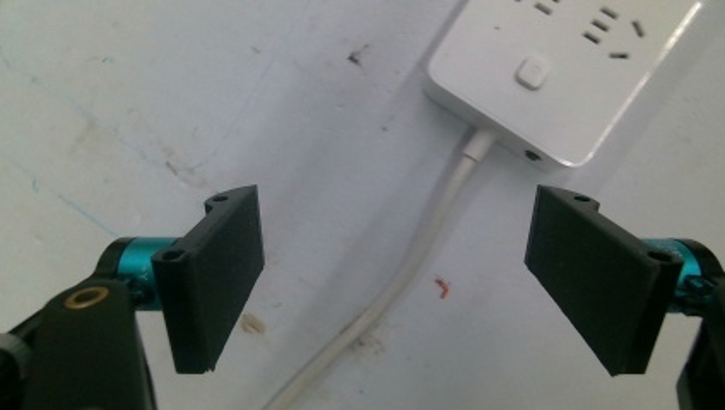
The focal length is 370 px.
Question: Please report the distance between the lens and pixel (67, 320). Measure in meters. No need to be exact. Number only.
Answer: 0.06

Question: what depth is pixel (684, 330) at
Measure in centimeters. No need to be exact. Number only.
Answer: 19

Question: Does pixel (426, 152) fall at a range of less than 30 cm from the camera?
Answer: Yes.

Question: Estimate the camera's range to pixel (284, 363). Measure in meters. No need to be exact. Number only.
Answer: 0.22

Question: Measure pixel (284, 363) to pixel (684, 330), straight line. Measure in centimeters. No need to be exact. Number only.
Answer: 22

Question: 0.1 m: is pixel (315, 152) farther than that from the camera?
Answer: Yes.

